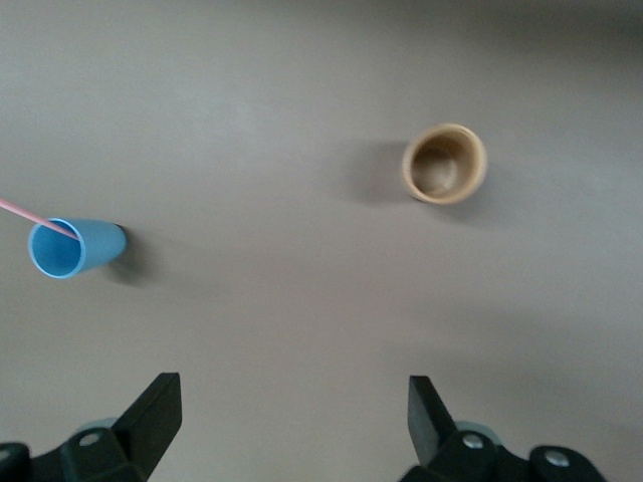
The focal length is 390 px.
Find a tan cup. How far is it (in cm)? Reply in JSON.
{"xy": [445, 161], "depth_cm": 50.5}
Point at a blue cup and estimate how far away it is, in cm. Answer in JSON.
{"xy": [61, 256], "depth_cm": 54.1}
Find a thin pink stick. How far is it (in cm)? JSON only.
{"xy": [5, 205], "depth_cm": 45.9}
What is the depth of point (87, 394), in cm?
63.3
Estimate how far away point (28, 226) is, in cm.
61.0
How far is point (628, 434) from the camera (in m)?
0.527
